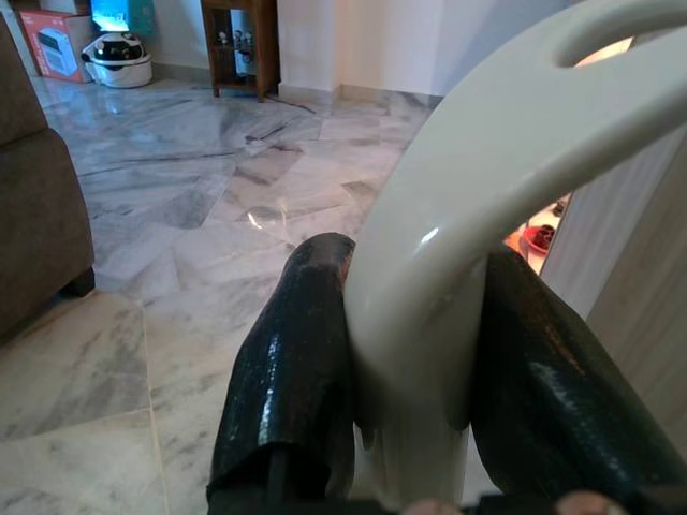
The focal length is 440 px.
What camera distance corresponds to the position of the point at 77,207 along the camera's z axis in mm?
1019

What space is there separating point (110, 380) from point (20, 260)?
317 millimetres

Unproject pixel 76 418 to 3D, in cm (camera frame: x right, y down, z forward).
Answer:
(-55.0, 34.5, 88.9)

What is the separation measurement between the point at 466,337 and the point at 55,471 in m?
1.02

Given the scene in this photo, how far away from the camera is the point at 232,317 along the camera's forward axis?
1.13 metres

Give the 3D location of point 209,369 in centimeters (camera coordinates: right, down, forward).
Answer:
(-30.7, 27.0, 99.1)

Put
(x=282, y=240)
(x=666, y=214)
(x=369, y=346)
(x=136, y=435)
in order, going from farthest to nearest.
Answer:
1. (x=282, y=240)
2. (x=136, y=435)
3. (x=666, y=214)
4. (x=369, y=346)

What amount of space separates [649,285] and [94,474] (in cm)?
98.9

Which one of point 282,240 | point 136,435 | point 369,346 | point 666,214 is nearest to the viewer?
point 369,346

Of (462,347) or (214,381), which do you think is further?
(214,381)

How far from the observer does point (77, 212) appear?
102.4 centimetres

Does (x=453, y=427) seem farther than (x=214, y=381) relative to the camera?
No

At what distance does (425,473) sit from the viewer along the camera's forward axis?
79 mm

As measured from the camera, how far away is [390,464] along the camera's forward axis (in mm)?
73

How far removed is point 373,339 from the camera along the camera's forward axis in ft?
0.19

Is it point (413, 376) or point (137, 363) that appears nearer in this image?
point (413, 376)

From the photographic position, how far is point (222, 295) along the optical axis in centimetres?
119.0

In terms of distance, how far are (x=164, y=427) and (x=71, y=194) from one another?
1.848 ft

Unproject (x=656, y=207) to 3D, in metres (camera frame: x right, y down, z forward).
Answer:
(0.417, -0.058, 0.580)

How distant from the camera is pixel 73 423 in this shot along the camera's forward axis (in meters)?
0.88

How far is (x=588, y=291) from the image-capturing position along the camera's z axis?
749 millimetres

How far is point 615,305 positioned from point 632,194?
176 mm
